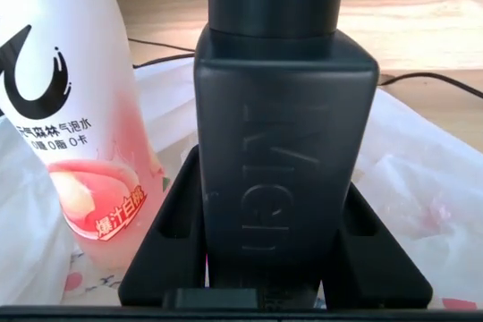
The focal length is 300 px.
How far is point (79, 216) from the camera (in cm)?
15.0
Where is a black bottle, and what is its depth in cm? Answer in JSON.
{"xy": [286, 74], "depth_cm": 5.4}
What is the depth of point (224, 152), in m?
0.063
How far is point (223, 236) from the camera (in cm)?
7.8
